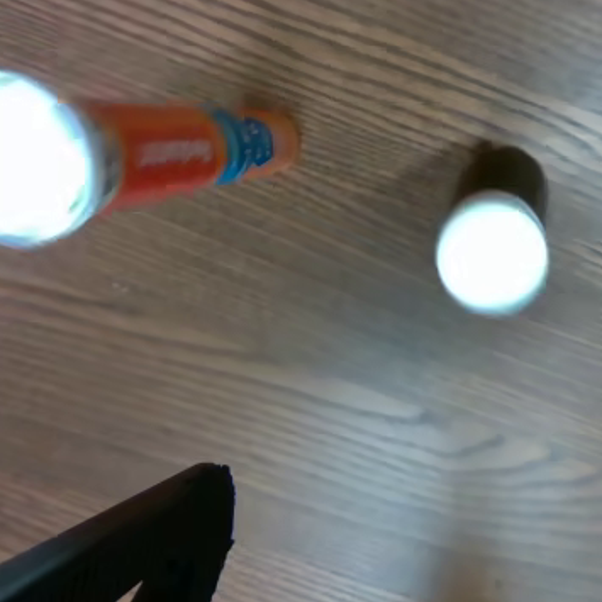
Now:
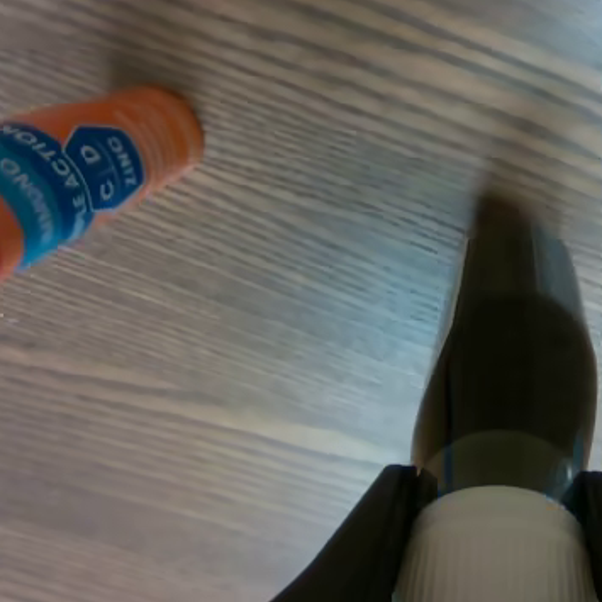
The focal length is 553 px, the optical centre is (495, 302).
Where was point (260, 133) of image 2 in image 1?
[339, 142]
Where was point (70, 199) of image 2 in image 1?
[245, 149]
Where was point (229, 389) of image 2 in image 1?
[285, 347]
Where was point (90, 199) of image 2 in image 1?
[252, 154]
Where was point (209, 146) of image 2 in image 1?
[302, 150]
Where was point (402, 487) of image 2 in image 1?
on the gripper
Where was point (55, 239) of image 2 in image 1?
[234, 171]
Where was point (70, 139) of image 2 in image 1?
[244, 119]
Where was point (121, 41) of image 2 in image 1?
[255, 81]
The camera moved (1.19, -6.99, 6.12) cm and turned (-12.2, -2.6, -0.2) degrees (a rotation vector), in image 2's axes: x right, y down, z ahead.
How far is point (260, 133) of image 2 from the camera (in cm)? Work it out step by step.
Same point in image 1: (339, 142)
Lens distortion: small
Without the rotation = (339, 142) rotated by (12.2, 2.6, 0.2) degrees = (354, 6)
Disparity in y = 6 − 133 = -127 px
Pixels from centre = 6 − 302 = -296 px
Depth = (focal length × move down − pixels from centre × move ahead) / disparity = (553 × (-6.99) − (-296) × 6.12) / (-127) = (-3865.47 − (-1811.52)) / (-127) = -2053.95 / (-127) = 16.2 cm
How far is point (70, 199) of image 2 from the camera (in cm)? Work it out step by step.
Same point in image 1: (245, 149)
Lens distortion: too large to triangulate
Estimated depth ≈ 11.5 cm
